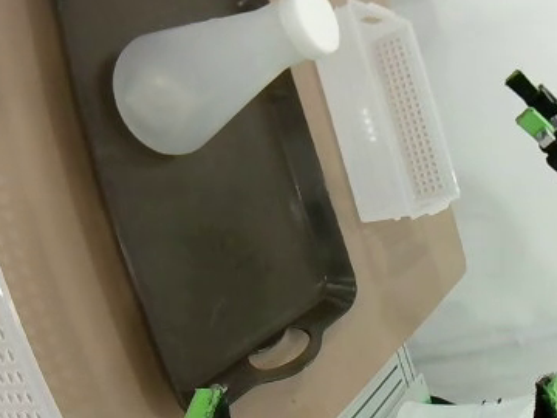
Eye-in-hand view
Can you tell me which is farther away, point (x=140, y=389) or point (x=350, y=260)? Point (x=350, y=260).
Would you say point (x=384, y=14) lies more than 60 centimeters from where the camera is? Yes.
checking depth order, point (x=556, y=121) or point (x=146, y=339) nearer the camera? Point (x=146, y=339).
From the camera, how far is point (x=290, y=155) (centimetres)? Roughly 61.0 centimeters.
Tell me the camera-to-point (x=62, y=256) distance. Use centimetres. Roughly 36.9 centimeters.
